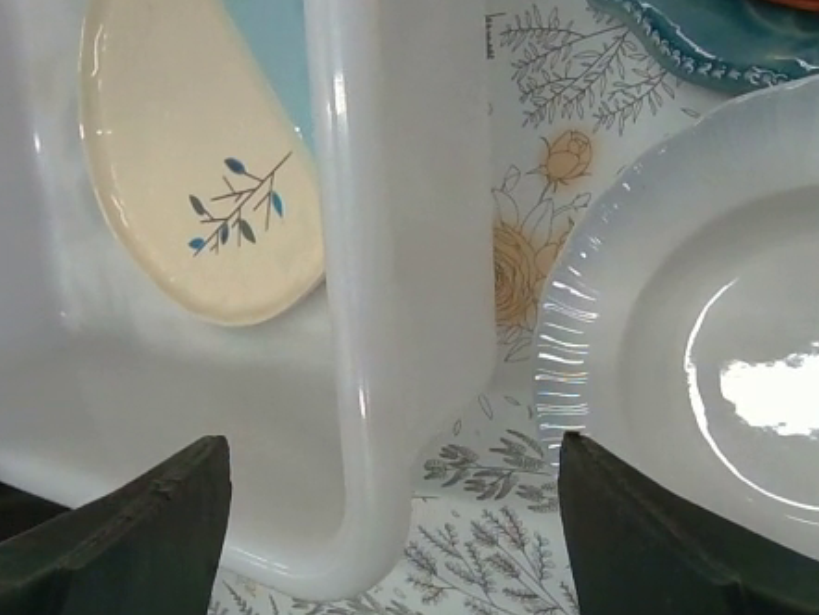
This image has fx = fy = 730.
| claw tip to the cream plate located at (204,180) distance | 26 centimetres |
| sideways alignment to the white plate located at (768,315) | 12 centimetres to the right |
| gap fingertips the speckled plate located at (727,41) | 16 centimetres |
| the white plate located at (768,315) along-axis offset from the gripper tips | 8 centimetres |
